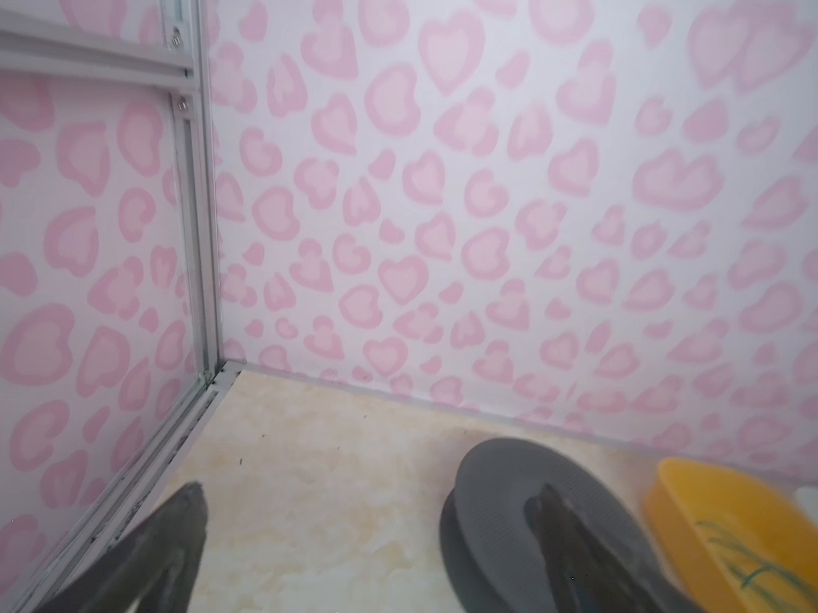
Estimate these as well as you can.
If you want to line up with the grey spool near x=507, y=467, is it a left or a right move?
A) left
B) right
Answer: B
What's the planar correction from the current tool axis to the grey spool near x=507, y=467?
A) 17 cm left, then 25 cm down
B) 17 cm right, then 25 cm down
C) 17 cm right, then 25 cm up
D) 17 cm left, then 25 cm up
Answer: B
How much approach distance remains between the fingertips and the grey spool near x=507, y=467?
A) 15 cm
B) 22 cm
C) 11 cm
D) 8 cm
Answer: B
